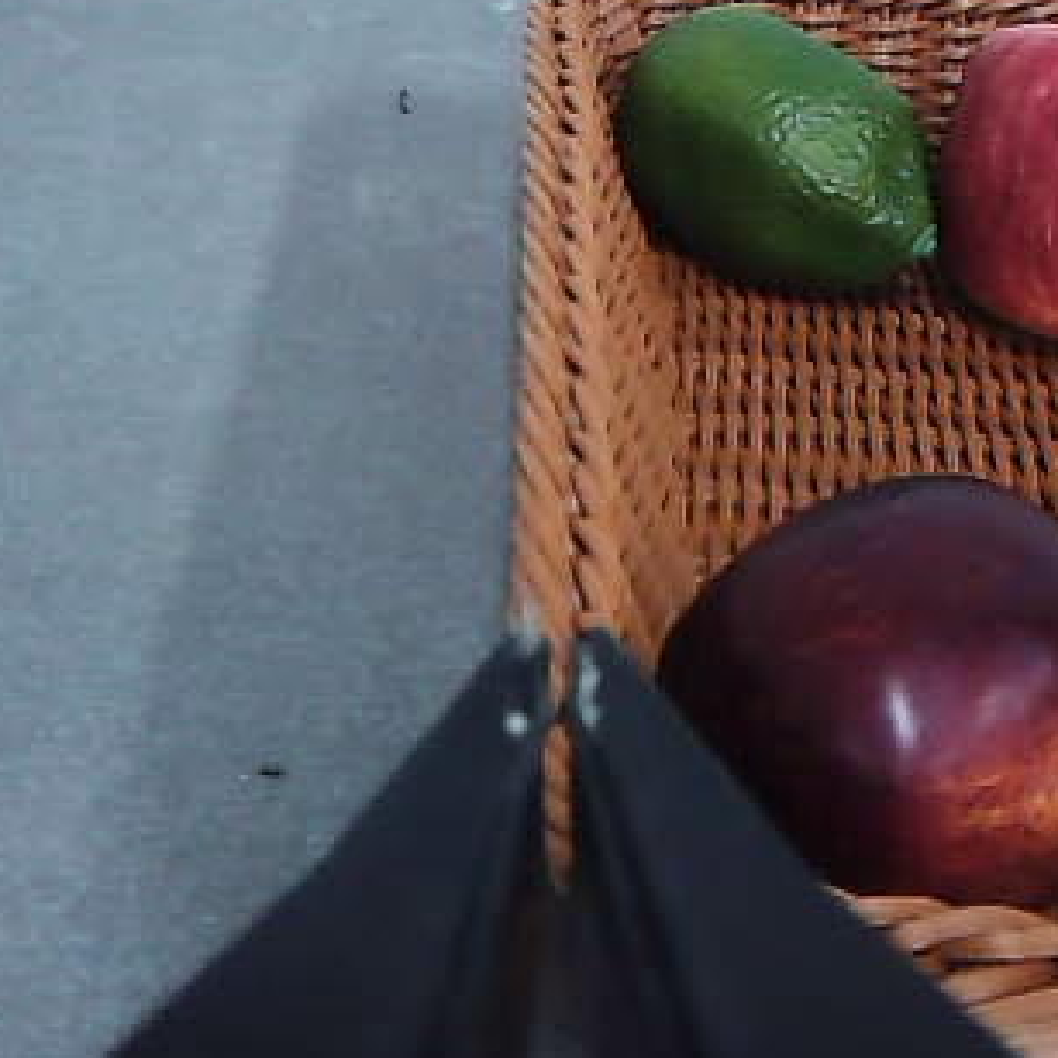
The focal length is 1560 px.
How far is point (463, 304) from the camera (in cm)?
37.8
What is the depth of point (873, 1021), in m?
0.075
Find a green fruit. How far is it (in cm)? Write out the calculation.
Pixel: (777, 146)
Opposite edges: (626, 84), (934, 238)
Apparent span = √((934 - 626)² + (238 - 84)²) = 344 px
Real span ≈ 8.0 cm
Depth = focal length · real span / apparent span = 1560 · 8.0 / 344 = 36.3 cm
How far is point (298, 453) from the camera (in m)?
0.327
